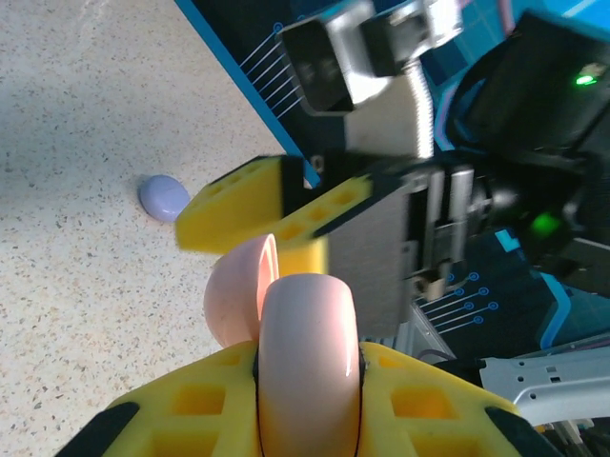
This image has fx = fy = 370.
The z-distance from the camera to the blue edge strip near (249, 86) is 0.65 m.
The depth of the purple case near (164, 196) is 0.35 m.
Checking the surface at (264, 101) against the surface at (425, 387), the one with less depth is the surface at (425, 387).
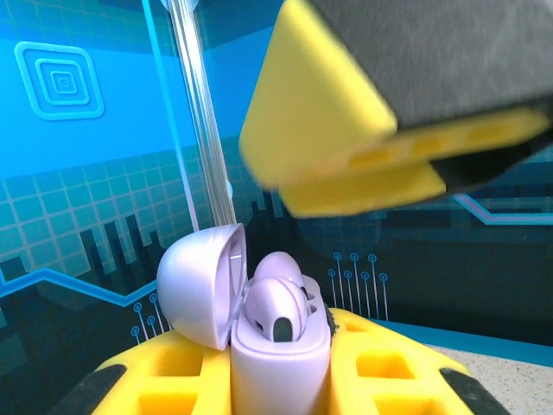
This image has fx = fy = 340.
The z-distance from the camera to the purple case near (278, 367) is 0.06 m.
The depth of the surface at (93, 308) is 0.56 m.
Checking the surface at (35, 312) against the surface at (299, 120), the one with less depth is the surface at (299, 120).
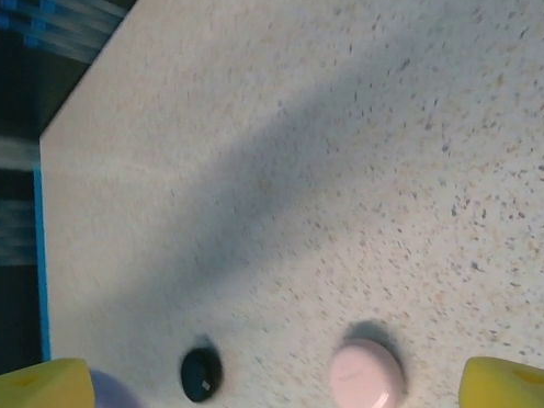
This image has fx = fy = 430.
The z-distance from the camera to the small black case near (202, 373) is 0.37 m.
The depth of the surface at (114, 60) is 0.59 m.
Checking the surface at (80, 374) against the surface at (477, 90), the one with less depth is the surface at (80, 374).
